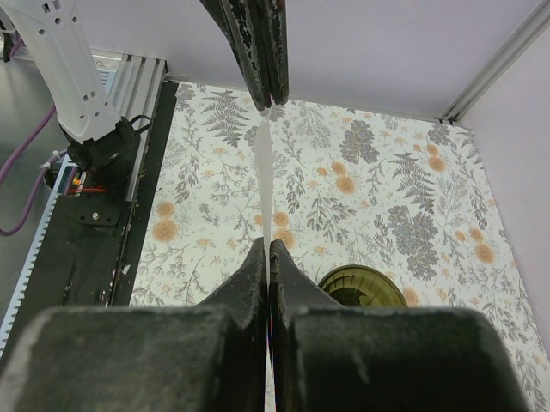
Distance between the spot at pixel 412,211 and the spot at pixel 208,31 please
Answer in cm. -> Around 55.4 centimeters, point to point.
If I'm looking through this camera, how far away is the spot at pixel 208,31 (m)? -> Estimated at 0.683 meters.
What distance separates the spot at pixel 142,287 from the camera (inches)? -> About 20.1 inches from the camera.
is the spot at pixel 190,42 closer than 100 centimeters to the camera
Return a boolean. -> true
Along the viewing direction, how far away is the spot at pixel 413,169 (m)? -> Its depth is about 0.732 meters.
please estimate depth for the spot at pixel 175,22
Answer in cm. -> About 66.8 centimeters from the camera.
